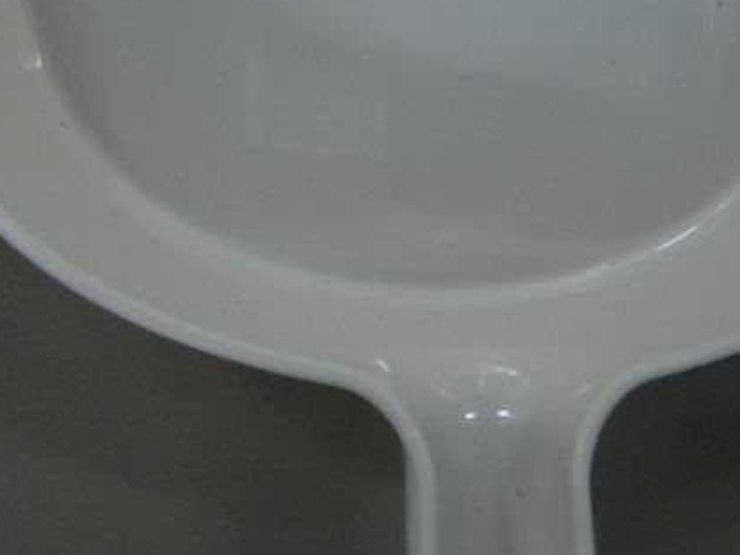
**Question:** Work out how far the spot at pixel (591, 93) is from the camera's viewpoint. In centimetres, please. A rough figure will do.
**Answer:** 19 centimetres

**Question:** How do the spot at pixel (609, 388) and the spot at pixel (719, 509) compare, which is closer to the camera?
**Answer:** the spot at pixel (609, 388)

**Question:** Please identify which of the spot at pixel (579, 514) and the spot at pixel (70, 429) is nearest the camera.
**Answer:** the spot at pixel (579, 514)

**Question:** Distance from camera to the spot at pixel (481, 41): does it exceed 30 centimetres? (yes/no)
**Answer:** no

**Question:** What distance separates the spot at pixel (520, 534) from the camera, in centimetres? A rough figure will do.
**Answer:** 17 centimetres

